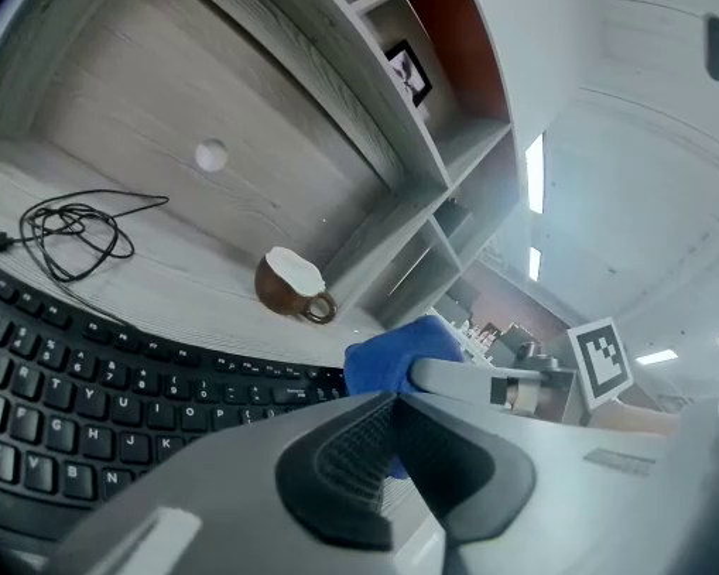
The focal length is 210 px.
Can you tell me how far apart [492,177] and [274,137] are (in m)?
0.55

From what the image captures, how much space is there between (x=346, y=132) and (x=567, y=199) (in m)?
3.05

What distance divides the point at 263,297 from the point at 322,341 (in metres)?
0.11

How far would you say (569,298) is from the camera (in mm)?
3123

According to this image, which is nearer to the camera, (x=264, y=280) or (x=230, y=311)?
(x=230, y=311)

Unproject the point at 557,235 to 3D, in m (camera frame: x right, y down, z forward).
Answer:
(2.972, -0.830, 2.371)

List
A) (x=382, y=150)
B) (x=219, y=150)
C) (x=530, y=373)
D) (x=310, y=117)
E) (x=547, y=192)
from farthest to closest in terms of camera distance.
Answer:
1. (x=547, y=192)
2. (x=382, y=150)
3. (x=310, y=117)
4. (x=219, y=150)
5. (x=530, y=373)

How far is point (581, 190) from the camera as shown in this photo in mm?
1504

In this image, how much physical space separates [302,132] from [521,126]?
74.9 cm

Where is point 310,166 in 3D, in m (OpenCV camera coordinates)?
(-0.093, -0.215, 0.353)

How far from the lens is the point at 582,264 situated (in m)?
2.24

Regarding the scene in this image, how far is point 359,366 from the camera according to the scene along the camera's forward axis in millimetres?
170

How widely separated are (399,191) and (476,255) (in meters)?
0.29

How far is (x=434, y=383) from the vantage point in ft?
0.48

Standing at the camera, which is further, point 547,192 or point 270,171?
point 547,192

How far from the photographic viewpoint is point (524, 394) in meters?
0.12

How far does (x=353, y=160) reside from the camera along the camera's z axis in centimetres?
37.7

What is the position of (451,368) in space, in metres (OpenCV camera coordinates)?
(0.068, 0.062, 0.145)

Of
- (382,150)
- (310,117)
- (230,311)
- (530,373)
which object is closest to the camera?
(530,373)

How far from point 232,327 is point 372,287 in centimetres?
43.1

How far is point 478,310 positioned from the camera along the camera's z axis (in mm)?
4721

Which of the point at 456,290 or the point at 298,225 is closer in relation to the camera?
the point at 298,225

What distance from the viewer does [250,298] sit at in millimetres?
286
